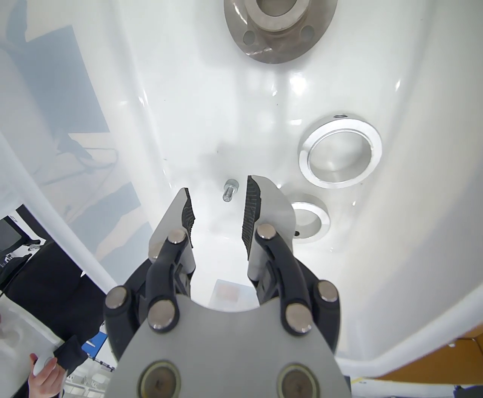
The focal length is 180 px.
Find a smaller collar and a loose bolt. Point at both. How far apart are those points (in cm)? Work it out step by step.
Smaller collar: at (311, 219), depth ≈ 16.4 cm
Loose bolt: at (230, 190), depth ≈ 15.6 cm
Offset across the image ≈ 7.9 cm
Depth offset = 16.4 - 15.6 = 0.8 cm
Distance = sqrt(offset across the image^2 + depth offset^2) = sqrt(7.9^2 + 0.8^2) = 7.9 cm
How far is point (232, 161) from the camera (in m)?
0.150
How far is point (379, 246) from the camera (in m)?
0.165
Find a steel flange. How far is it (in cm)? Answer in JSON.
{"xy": [278, 30], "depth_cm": 7.6}
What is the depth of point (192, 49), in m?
0.109
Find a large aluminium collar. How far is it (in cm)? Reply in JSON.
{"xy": [339, 150], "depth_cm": 12.2}
